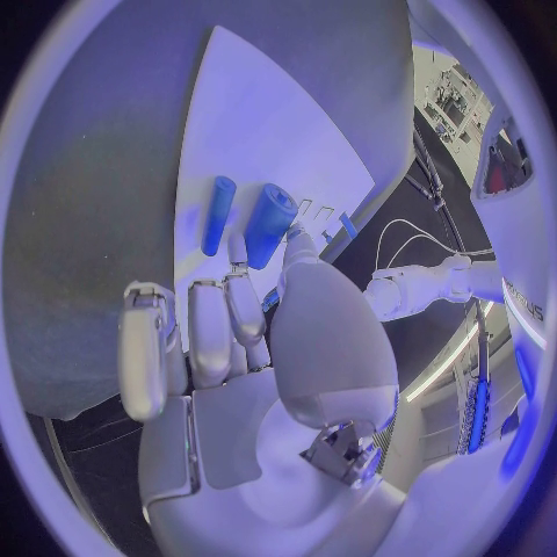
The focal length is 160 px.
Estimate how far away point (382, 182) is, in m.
0.323
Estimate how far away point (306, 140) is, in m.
0.106
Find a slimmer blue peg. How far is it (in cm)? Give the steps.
Position in the image: (218, 214)
Edge pixels: (207, 256), (227, 178)
Size in the image = √((227 − 207)² + (256 − 178)²) = 81 px
True size ≈ 4.9 cm
Depth = focal length × true size ÷ size in the image = 160 × 4.9 ÷ 81 = 9.7 cm
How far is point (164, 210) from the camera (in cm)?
8.3
